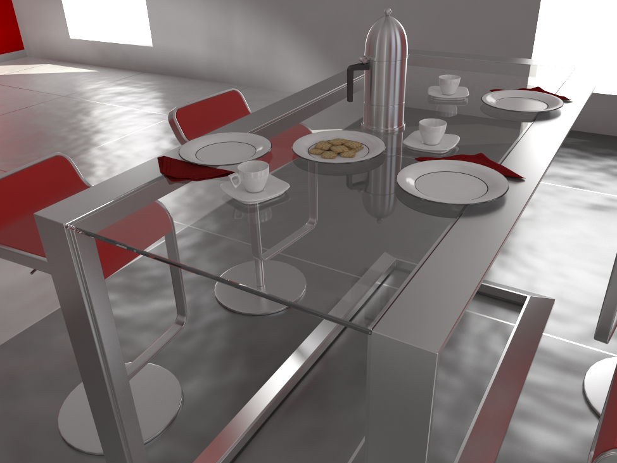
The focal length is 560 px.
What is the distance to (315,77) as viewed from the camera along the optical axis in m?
5.30

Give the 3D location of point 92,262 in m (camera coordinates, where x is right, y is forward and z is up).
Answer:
(-0.42, 1.09, -0.06)

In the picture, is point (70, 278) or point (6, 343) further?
point (6, 343)

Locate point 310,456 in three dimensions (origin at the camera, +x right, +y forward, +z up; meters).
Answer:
(0.01, 1.77, -0.70)

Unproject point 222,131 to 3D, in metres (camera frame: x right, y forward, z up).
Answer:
(-0.22, 1.45, 0.26)

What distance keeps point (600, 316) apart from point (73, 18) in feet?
22.9

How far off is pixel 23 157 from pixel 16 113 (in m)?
1.26

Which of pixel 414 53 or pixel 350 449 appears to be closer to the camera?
pixel 350 449

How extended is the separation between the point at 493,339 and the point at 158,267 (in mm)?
1579

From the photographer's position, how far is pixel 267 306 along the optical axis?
2.43 metres

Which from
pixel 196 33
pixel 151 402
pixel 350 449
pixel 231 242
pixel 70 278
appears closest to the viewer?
pixel 231 242

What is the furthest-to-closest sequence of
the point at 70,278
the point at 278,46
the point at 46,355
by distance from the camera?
1. the point at 278,46
2. the point at 46,355
3. the point at 70,278

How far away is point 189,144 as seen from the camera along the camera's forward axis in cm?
133

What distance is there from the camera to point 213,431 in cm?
186

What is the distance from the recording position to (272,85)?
18.4ft

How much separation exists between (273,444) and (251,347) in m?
0.48

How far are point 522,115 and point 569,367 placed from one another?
1.07 metres

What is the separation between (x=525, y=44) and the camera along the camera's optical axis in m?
4.24

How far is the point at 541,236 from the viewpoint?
2.93 m

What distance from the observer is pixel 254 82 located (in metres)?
5.69

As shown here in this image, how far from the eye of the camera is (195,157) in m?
1.28

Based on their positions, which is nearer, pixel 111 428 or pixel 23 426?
pixel 111 428

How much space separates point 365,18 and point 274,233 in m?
4.27
